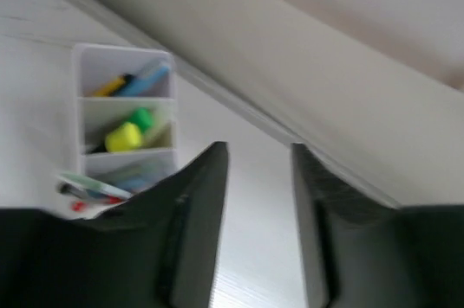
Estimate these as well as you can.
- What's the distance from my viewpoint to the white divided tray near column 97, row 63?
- 35.2 centimetres
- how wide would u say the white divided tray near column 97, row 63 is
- 9.9 centimetres
